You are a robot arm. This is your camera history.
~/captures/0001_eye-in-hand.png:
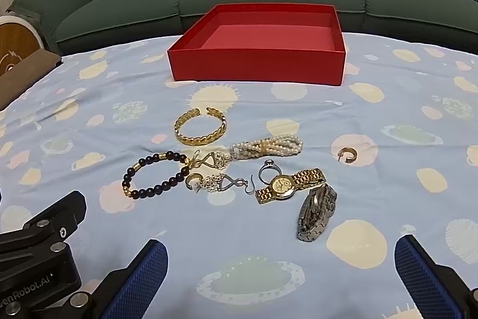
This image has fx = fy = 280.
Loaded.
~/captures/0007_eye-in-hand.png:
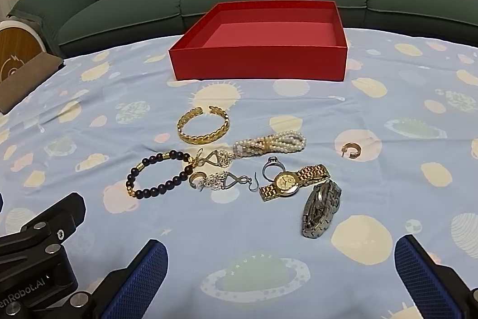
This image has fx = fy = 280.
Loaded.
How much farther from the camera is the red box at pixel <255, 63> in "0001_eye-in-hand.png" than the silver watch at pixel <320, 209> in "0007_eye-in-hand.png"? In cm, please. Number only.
13.5
